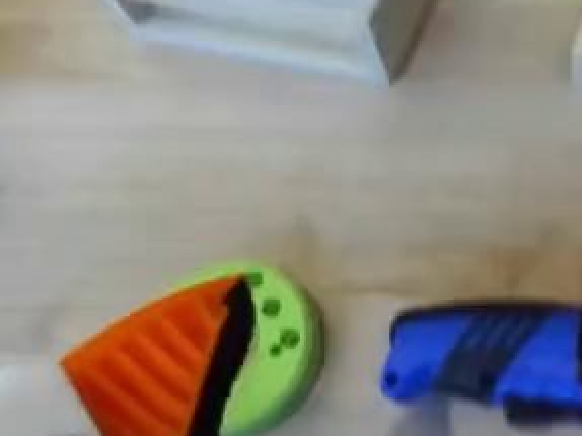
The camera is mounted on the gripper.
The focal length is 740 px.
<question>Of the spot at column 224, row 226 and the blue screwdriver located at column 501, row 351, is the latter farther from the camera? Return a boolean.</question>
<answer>False</answer>
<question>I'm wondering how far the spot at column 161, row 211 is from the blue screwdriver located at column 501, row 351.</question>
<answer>218 millimeters</answer>
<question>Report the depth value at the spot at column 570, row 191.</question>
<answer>353 millimeters</answer>
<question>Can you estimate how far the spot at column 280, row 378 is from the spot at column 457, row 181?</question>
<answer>134 millimeters</answer>
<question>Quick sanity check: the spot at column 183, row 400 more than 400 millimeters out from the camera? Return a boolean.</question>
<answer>False</answer>
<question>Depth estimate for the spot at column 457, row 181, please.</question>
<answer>377 millimeters</answer>
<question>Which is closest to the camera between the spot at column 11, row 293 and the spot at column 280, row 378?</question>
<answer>The spot at column 280, row 378</answer>
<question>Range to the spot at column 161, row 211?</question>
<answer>432 millimeters</answer>
